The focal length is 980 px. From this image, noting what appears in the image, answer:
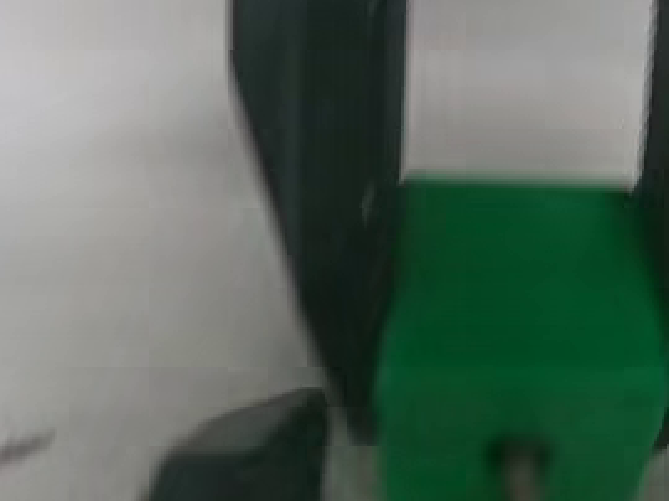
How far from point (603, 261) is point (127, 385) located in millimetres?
62

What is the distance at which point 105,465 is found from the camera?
0.117 metres

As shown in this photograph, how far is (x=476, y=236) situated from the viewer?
9.9 centimetres

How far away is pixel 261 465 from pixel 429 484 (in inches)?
1.19

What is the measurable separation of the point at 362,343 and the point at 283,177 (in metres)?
0.018

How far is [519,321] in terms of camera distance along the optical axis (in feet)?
0.297

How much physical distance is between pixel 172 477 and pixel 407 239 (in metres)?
0.038

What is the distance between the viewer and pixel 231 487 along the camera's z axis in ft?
0.229

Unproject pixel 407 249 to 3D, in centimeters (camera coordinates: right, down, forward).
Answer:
(0.7, 0.0, 9.8)

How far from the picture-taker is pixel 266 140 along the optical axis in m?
0.096

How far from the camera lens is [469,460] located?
0.095 metres

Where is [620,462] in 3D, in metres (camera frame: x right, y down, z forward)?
(0.028, 0.021, 0.092)

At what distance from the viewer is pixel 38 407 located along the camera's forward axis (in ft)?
0.410

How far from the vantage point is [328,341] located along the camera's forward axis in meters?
0.100

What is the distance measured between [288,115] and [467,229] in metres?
0.021

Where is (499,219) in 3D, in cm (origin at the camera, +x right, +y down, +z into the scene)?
(1.7, -0.3, 10.0)

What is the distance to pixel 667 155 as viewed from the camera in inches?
3.63
